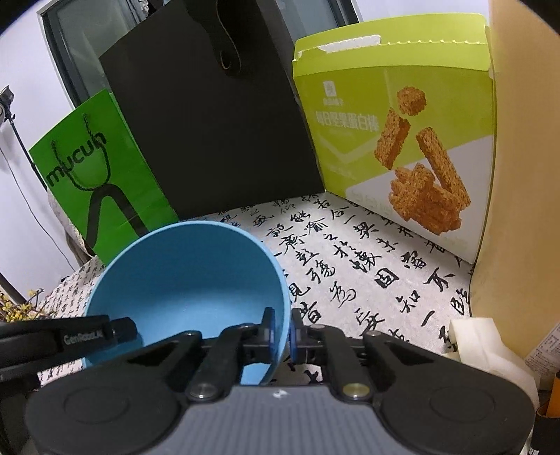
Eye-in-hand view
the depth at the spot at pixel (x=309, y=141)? 29.4 centimetres
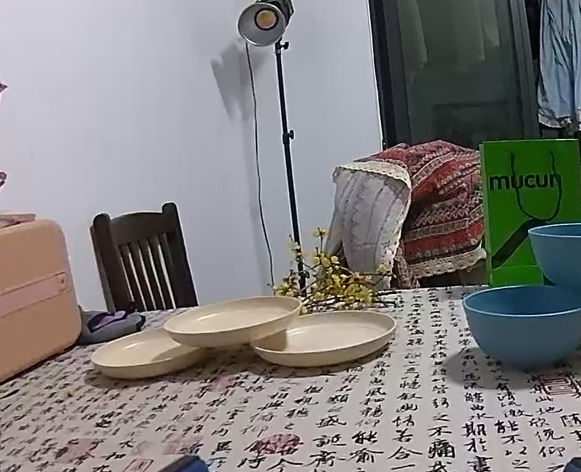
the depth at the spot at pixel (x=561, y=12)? 263.6 centimetres
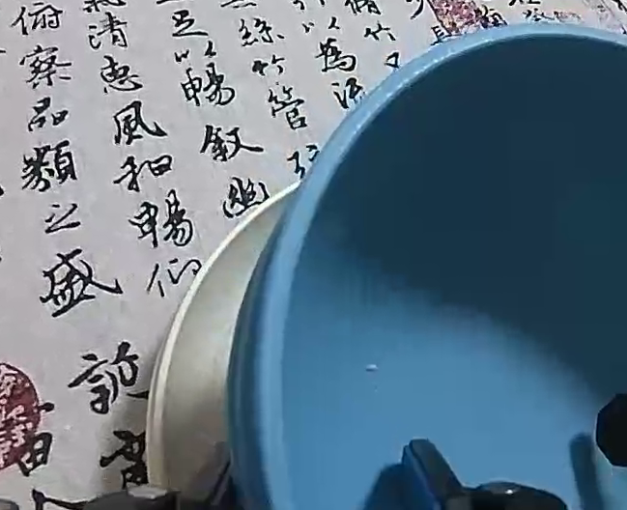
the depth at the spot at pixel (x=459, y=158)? 16.1 centimetres
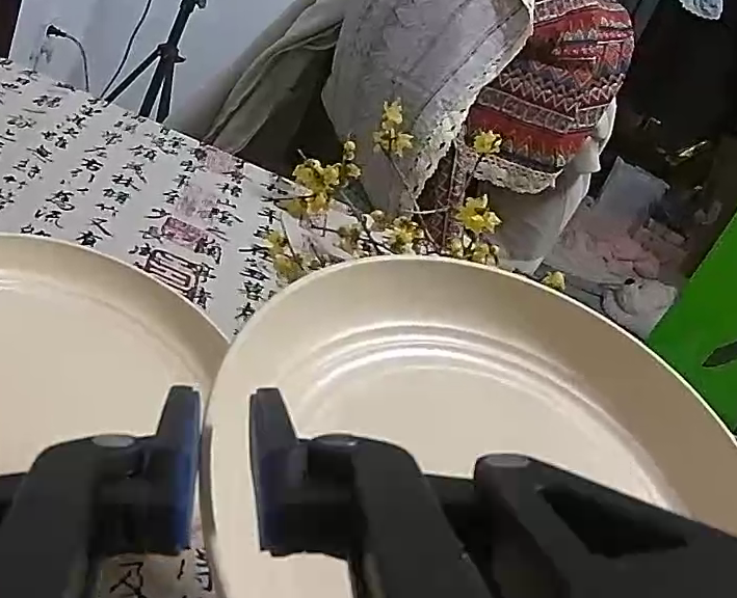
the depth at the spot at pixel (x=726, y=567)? 7.0 centimetres
